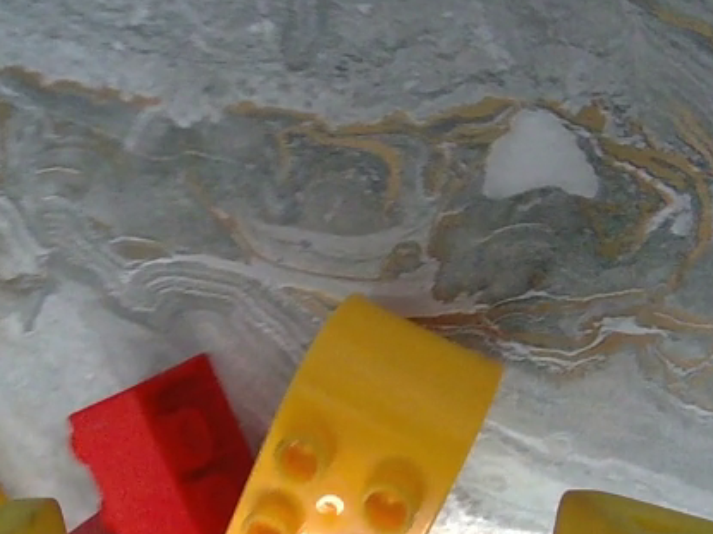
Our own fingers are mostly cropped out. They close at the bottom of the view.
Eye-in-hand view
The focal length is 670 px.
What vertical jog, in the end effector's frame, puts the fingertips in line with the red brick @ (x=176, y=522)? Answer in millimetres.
30 mm down
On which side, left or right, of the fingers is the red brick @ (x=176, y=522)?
left
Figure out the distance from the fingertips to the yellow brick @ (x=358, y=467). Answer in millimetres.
22 mm
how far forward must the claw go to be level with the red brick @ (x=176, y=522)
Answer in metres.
0.031 m
